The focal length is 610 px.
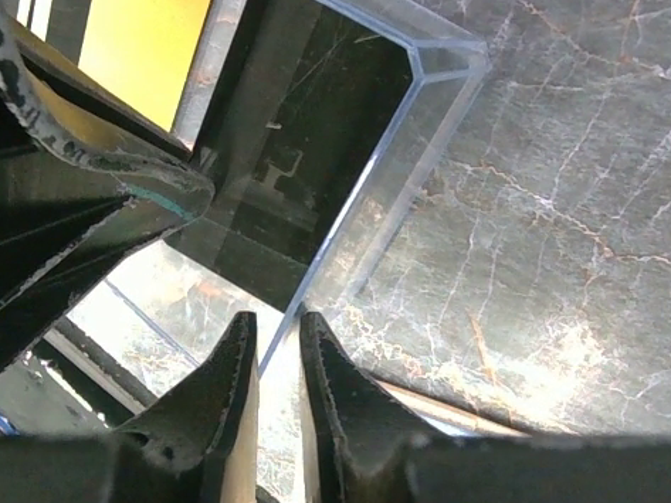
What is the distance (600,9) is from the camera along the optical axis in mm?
149

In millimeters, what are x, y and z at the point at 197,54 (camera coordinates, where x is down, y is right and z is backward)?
(-65, -45, -198)

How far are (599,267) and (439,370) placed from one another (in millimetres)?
58

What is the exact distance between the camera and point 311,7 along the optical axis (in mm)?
176

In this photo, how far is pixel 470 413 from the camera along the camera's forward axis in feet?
0.64

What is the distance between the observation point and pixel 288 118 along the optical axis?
191mm

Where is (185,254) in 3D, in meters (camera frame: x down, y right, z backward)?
(0.001, -0.057, -0.228)

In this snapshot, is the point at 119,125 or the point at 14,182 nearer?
the point at 14,182

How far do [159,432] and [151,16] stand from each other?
16.6 centimetres

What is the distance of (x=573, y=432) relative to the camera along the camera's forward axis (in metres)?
0.18

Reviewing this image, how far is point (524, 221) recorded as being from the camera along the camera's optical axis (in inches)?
6.74

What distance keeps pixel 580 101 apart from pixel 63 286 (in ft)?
0.44

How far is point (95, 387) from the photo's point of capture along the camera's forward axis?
28.0 cm

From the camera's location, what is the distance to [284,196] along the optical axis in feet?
0.66

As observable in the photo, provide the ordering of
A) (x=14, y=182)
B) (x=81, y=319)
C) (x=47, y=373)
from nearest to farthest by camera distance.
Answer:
1. (x=14, y=182)
2. (x=81, y=319)
3. (x=47, y=373)

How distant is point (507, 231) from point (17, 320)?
12.7 centimetres

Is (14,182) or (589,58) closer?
(14,182)

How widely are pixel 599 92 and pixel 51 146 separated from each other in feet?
0.42

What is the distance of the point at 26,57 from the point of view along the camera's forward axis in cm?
10.9

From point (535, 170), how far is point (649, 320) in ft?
0.16

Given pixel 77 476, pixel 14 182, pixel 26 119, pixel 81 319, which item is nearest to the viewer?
pixel 77 476

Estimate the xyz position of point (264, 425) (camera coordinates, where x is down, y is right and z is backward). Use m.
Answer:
(0.068, -0.028, -0.237)

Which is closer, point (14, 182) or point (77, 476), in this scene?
point (77, 476)
